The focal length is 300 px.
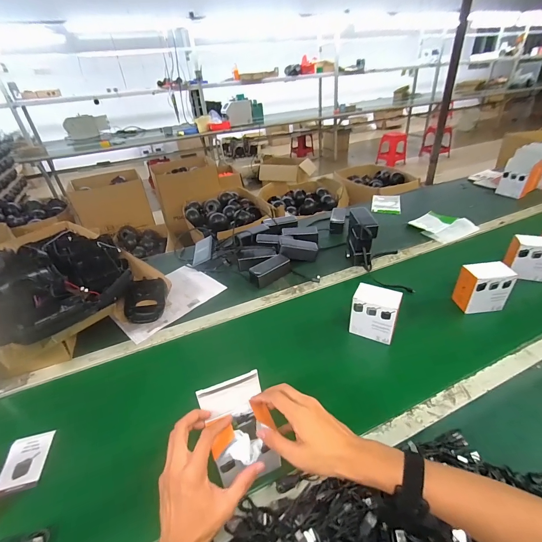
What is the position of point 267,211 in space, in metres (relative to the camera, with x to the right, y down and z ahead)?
(-0.024, -0.394, 1.959)

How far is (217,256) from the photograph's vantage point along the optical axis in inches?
37.97

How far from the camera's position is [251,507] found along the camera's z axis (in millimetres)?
437

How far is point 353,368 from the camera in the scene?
749mm

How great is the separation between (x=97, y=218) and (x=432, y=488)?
7.872 feet

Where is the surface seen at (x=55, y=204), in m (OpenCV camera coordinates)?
(-1.445, -0.445, 1.993)

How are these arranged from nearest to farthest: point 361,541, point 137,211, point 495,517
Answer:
point 495,517, point 361,541, point 137,211

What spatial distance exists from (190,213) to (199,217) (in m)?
0.063

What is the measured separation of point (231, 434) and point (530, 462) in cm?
51.5

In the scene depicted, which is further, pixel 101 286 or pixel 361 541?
pixel 101 286

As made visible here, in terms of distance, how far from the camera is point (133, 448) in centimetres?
64.4

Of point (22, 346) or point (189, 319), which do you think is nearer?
point (22, 346)

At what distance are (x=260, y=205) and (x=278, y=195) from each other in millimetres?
373

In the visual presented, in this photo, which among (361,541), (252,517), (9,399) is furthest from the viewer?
(9,399)

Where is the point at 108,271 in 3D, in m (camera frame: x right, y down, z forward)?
(-0.429, 0.001, 0.782)

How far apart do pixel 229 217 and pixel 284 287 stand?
109.3 centimetres

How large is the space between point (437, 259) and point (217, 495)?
2.964 ft

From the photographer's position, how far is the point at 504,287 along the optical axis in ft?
2.353

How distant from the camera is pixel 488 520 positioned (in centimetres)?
30.2

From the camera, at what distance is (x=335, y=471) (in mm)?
363

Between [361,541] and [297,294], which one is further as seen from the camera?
[297,294]

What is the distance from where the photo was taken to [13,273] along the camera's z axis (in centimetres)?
68.2

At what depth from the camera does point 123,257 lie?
33.70 inches
